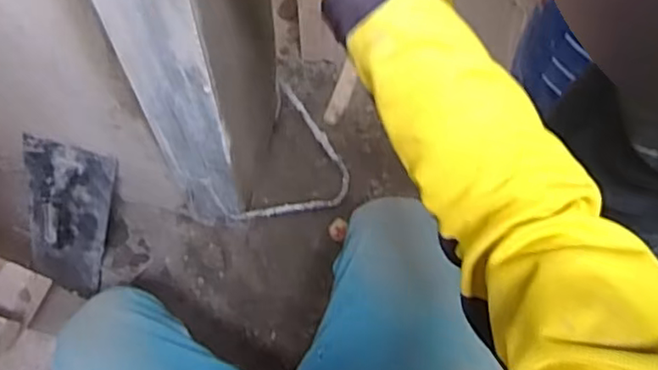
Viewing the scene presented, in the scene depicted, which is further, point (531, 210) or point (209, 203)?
point (209, 203)

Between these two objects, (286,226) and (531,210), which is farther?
(286,226)

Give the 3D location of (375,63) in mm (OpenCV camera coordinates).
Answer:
(27, -73, 378)

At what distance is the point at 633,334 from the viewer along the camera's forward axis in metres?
0.317

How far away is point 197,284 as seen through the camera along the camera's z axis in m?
0.931

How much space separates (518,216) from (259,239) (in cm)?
60.8

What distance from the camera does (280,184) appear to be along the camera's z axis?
1000 mm

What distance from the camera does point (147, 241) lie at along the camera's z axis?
3.103ft

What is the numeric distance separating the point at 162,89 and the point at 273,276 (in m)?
0.461

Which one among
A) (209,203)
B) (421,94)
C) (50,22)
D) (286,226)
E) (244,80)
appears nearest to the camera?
(421,94)

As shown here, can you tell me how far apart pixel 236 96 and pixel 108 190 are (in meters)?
0.266

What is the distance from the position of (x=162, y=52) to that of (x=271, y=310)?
0.542 metres

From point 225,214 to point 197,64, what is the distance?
29.1 cm

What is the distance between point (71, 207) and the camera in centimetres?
80.2

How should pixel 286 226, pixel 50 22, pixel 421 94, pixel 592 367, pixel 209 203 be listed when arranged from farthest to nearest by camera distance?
1. pixel 286 226
2. pixel 209 203
3. pixel 50 22
4. pixel 421 94
5. pixel 592 367

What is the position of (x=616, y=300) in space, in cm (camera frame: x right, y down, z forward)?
(14.9, 6.0, 33.7)

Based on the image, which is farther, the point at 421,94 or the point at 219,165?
the point at 219,165

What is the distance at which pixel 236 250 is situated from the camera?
0.948m

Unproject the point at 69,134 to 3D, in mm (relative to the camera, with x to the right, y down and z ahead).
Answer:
(-305, -60, 728)

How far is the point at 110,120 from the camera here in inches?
26.26

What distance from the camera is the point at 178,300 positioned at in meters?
0.912

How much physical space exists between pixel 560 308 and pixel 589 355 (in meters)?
0.027

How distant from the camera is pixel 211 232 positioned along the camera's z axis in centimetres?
94.7
